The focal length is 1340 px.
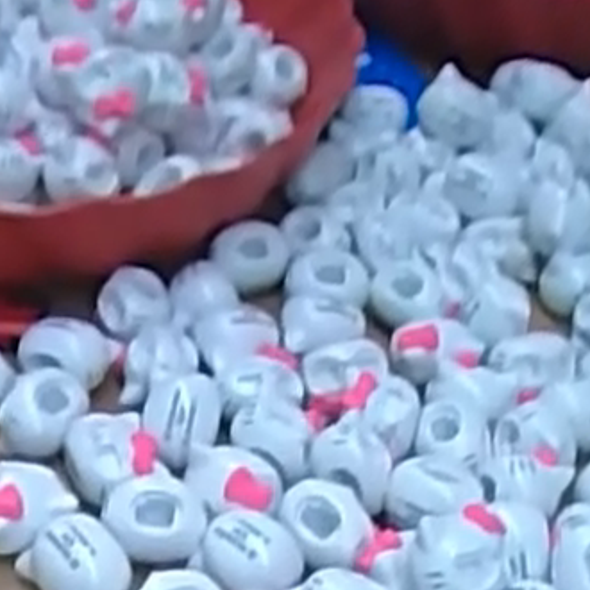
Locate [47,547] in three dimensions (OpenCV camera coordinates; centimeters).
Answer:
(-5.8, 6.0, 31.2)

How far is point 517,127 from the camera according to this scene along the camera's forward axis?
48.1 centimetres

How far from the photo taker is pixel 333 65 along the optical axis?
46.7 cm

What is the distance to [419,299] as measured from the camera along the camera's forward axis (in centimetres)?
40.2

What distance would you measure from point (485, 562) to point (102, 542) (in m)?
0.090

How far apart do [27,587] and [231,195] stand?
13.3cm

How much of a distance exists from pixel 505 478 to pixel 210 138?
152 millimetres

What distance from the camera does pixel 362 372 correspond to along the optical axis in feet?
1.204

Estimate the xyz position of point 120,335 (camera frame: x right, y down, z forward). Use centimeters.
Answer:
(-5.0, 1.2, 38.3)

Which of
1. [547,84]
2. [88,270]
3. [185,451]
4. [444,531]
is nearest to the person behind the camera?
[444,531]

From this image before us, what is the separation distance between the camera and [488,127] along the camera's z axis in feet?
1.554

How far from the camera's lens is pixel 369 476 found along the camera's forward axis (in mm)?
341

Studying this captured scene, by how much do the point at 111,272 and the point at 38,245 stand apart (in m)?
0.029

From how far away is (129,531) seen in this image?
0.323m

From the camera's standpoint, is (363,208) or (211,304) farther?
(363,208)

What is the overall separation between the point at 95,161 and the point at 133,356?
0.061 m

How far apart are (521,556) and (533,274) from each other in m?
0.147

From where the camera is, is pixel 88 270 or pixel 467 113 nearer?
pixel 88 270

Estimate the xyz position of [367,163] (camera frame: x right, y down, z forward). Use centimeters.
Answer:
(2.5, -4.4, 45.8)

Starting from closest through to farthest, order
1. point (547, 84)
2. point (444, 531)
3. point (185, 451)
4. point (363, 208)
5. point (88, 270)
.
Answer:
point (444, 531) < point (185, 451) < point (88, 270) < point (363, 208) < point (547, 84)

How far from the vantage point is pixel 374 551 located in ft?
1.049

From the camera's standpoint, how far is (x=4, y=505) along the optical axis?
1.038 ft

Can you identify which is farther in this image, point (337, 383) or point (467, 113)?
point (467, 113)
